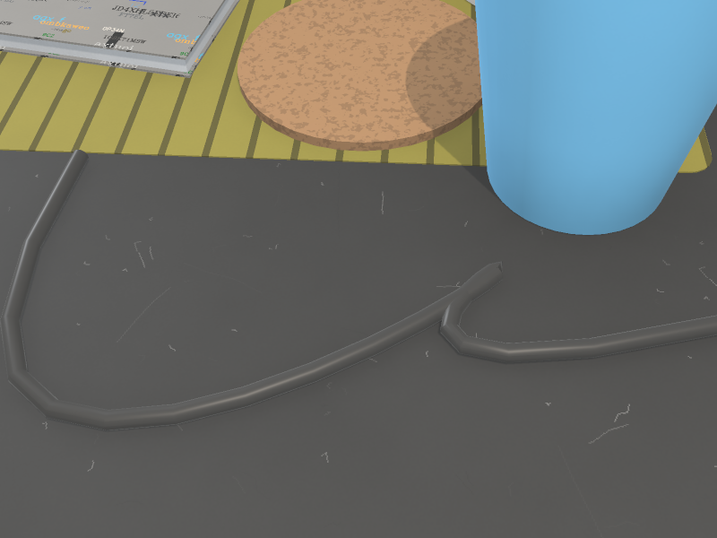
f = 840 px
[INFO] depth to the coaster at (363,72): 32cm
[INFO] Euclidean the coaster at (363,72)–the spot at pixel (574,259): 11cm
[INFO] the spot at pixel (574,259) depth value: 26cm
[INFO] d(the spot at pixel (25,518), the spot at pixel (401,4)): 25cm
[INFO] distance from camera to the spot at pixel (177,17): 34cm
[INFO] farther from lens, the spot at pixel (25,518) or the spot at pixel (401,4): the spot at pixel (401,4)
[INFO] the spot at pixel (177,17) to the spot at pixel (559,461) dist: 23cm
